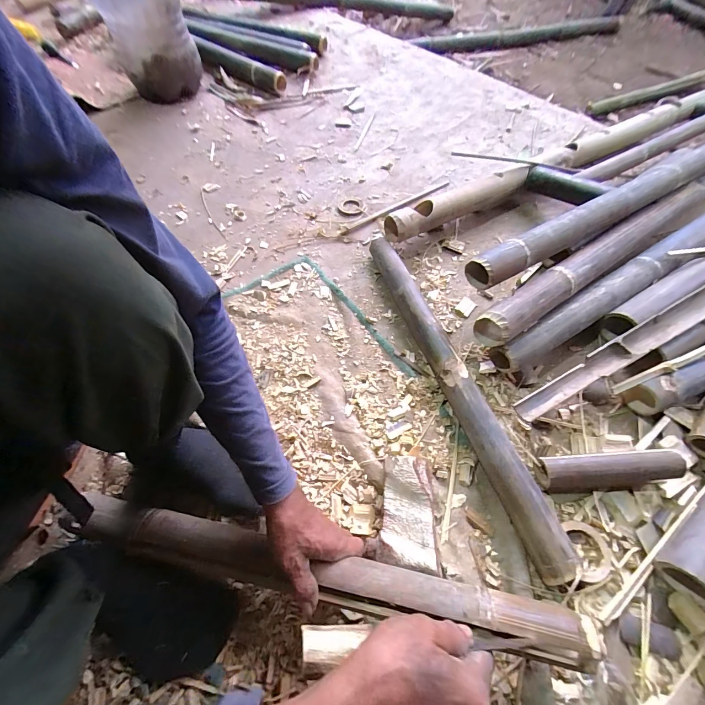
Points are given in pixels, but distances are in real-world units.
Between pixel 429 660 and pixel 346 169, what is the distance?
3.255ft

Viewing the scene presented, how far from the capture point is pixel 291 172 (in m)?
0.90

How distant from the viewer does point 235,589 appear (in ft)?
1.46

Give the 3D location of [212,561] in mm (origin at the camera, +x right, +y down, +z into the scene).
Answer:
(-175, 263, 413)

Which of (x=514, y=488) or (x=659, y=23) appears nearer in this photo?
(x=514, y=488)

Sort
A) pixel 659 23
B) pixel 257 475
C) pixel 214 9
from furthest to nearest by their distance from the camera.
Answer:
1. pixel 659 23
2. pixel 214 9
3. pixel 257 475

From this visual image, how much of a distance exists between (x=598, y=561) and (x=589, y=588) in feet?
0.13

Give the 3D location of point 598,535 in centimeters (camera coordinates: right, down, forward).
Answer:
(35.1, 26.1, 46.9)

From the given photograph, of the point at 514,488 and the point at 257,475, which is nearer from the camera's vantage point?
the point at 257,475

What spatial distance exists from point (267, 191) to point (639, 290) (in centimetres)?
86.6

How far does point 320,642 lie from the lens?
27.8 cm

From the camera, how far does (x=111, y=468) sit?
512 mm

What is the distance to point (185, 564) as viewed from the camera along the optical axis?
0.42 meters

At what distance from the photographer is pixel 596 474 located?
47.6cm

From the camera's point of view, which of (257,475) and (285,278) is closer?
(257,475)

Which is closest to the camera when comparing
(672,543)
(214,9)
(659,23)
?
(672,543)

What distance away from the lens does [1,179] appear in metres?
0.15

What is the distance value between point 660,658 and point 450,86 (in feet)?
4.87

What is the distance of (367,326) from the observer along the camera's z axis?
0.65m

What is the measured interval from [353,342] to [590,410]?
0.43m

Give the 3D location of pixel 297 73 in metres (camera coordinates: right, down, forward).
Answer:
(-0.186, -0.935, 1.102)

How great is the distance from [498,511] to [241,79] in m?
1.40

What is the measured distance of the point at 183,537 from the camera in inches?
16.61
